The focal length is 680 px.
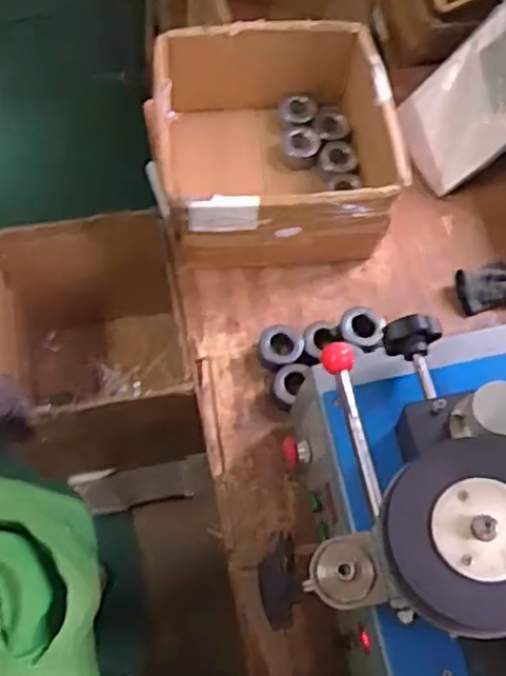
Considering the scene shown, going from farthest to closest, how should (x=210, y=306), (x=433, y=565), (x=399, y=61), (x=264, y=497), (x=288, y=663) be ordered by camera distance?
(x=399, y=61) > (x=210, y=306) > (x=264, y=497) > (x=288, y=663) > (x=433, y=565)

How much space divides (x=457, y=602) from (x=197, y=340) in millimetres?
601

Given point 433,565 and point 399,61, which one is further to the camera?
point 399,61

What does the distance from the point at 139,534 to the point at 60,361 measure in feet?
1.44

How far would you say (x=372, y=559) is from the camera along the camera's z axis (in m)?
0.57

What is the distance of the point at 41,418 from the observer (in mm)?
942

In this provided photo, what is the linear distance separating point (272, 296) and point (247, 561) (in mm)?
386

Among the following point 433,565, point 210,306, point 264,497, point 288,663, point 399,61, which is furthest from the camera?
point 399,61

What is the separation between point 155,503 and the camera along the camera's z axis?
1.48 meters

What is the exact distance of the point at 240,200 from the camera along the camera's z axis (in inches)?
35.23

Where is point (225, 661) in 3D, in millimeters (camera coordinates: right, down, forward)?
(-52, 620, 1291)

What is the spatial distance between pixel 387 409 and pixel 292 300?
0.32 m

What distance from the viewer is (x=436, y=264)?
1.06 m

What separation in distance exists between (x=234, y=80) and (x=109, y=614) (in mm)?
1044

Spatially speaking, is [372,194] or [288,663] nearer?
[288,663]

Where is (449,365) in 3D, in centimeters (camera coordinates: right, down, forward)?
(22.1, 3.2, 77.4)

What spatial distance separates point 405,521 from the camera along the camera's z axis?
0.50 meters

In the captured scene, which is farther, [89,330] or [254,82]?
[89,330]

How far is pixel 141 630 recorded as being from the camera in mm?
1349

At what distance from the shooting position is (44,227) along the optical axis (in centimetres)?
105.9

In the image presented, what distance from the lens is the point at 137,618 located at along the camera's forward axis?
53.69 inches

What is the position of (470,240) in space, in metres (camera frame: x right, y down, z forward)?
(0.347, -0.155, 1.105)

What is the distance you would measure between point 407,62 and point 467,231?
0.36 metres
